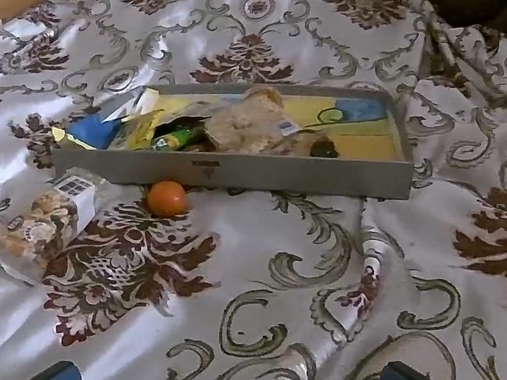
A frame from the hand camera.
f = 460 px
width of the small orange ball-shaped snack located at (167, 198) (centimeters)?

approx. 3.9 centimeters

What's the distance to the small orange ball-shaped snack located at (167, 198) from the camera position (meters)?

approx. 0.408 meters

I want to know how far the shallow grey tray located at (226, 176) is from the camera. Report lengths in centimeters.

approx. 41.3 centimeters

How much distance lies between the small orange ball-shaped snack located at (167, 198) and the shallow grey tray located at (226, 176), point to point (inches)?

approx. 2.2 inches

